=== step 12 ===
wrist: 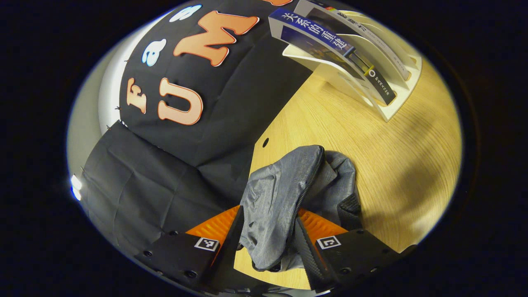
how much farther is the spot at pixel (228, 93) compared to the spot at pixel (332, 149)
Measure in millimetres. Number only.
321
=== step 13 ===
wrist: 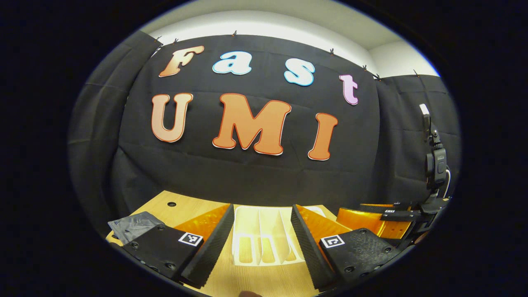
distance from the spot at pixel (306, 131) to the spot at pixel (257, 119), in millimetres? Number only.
287
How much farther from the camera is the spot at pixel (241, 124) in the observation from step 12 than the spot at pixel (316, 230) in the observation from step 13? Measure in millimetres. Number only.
640
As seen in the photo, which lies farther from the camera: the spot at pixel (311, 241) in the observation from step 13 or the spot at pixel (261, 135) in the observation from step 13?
spot at pixel (261, 135) in the observation from step 13
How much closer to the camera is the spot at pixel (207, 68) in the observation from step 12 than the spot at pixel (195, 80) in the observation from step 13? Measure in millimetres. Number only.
115
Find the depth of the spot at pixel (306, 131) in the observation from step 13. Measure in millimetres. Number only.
713
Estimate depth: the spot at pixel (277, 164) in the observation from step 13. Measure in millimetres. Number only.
737
